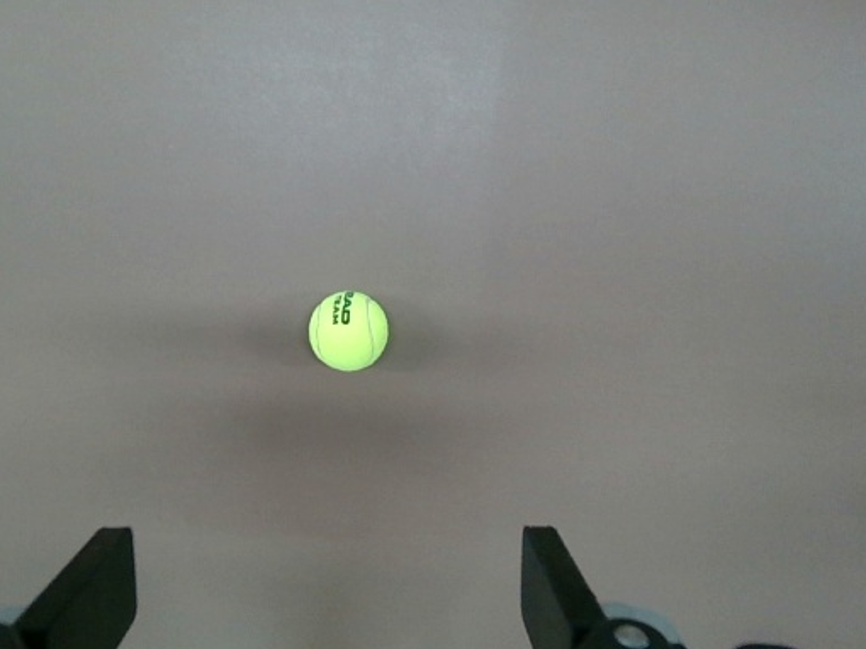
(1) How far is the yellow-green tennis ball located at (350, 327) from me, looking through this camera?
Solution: Along the camera's viewing axis, the yellow-green tennis ball located at (350, 327) is 51 cm out.
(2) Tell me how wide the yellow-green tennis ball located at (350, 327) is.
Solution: The yellow-green tennis ball located at (350, 327) is approximately 6 cm in width.
